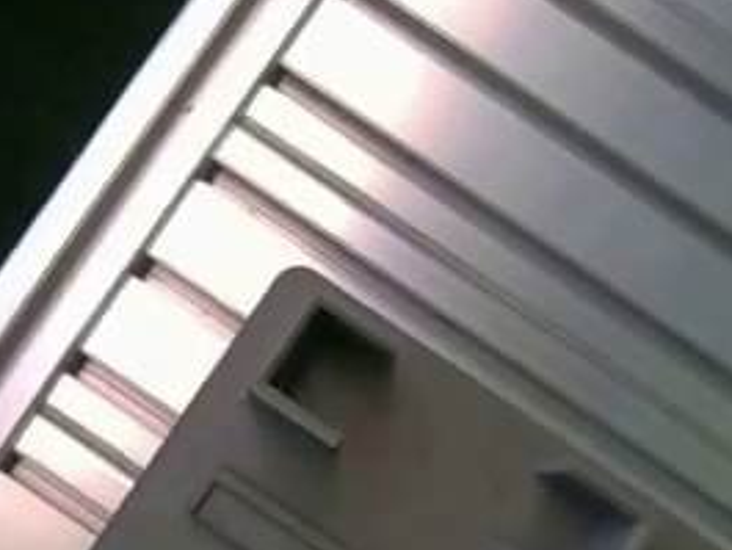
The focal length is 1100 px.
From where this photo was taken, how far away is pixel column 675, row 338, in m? 0.382 m
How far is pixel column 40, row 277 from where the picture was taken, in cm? 36.9 cm
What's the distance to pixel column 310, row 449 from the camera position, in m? 0.358 m
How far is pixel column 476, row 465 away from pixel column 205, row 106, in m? 0.153 m
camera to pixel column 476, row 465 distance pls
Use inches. 14.2 in
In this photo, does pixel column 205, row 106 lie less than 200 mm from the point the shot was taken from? No
